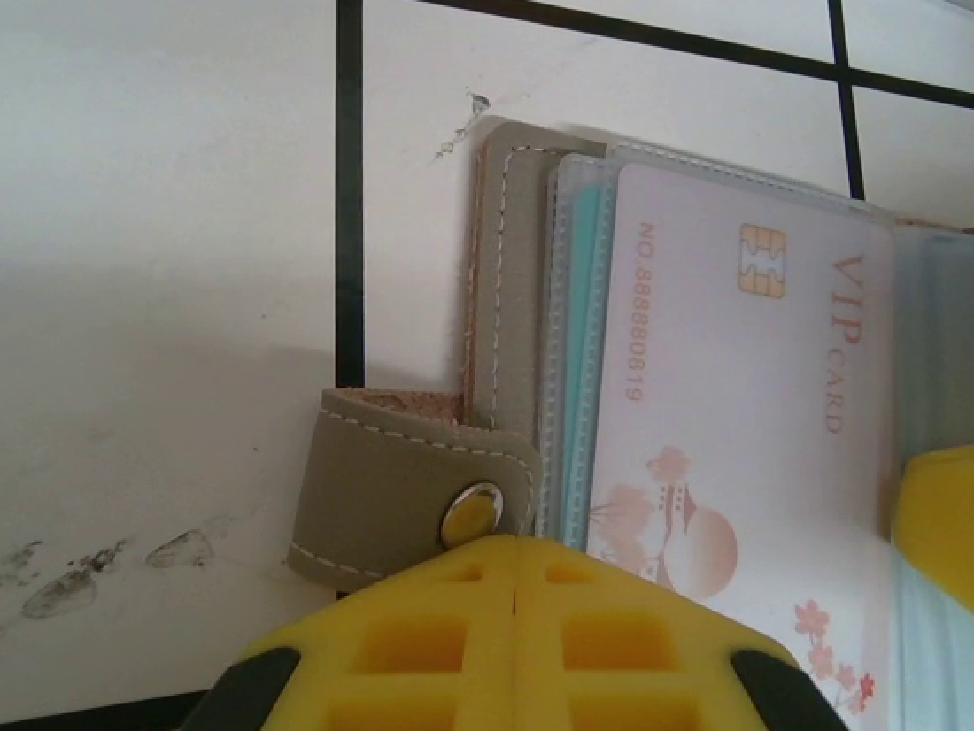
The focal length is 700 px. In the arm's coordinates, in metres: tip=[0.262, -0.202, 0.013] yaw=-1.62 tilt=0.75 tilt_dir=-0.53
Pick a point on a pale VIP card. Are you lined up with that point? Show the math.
Pale VIP card: pixel (742, 450)
Spot straight below the gripper: (497, 565)
Gap right in the image ≈ 0.035 m
Gap up in the image ≈ 0.016 m
Image right, in the arm's axes = (cos(yaw), sin(yaw)) = (cos(-1.62), sin(-1.62)) = (-0.049, -0.999)
Image up, in the arm's axes = (-sin(yaw), cos(yaw)) = (0.999, -0.049)
Move = gap right × image right + gap up × image up = 0.035 × (-0.049, -0.999) + 0.016 × (0.999, -0.049) = (0.014, -0.036) m
Target = tip + move = (0.262, -0.202) + (0.014, -0.036) = (0.276, -0.238) m
Length of the move = √(0.014² + (-0.036)²) = 0.039 m
Lined up (within 0.02 m)? 0.039 ≥ 0.02, so no
